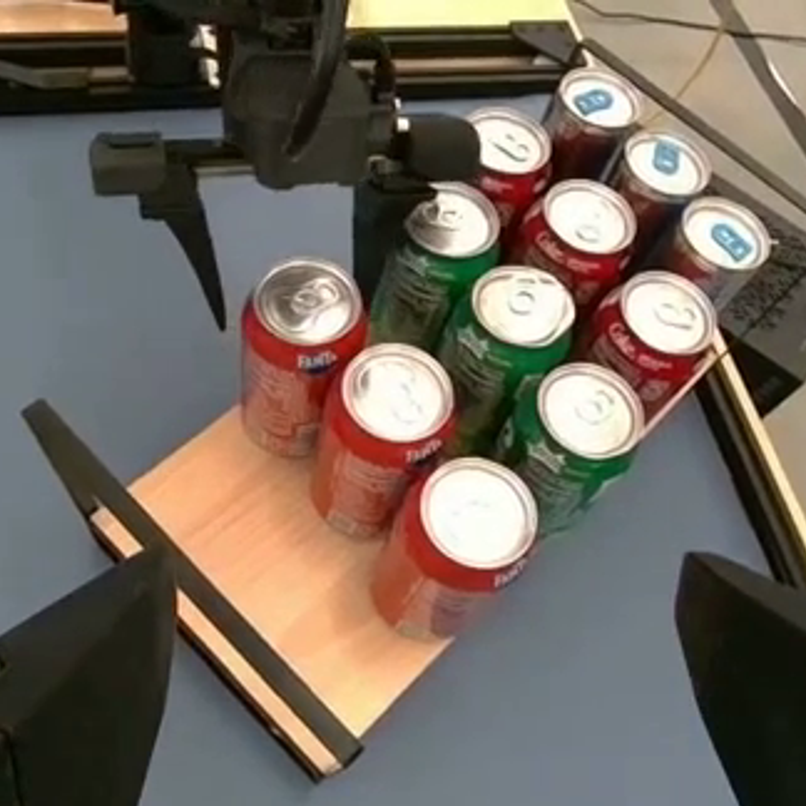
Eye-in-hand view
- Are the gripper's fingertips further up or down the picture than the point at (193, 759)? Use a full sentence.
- In the picture, the gripper's fingertips appear further up.
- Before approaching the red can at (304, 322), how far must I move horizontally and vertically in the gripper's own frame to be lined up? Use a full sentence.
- The alignment correction needed for the red can at (304, 322) in the end effector's frame is 4 cm to the left and 3 cm down.
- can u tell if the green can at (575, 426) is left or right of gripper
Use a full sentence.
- For alignment with the green can at (575, 426), the direction of travel is right.
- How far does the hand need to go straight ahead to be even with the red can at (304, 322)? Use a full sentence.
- For the fingertips to be even with the red can at (304, 322), the arm must advance 32 cm.
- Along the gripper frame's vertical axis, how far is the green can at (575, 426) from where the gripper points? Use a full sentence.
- For the arm to point straight at the green can at (575, 426), its up/down shift in the tool frame is 7 cm down.
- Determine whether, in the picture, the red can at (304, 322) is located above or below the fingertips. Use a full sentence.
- The red can at (304, 322) appears above the fingertips in the picture.
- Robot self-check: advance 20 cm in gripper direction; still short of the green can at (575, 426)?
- yes
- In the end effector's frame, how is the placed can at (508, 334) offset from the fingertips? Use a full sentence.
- Measured from the fingertips in the end effector's frame, the placed can at (508, 334) lies 6 cm to the right, 3 cm down and 31 cm forward.
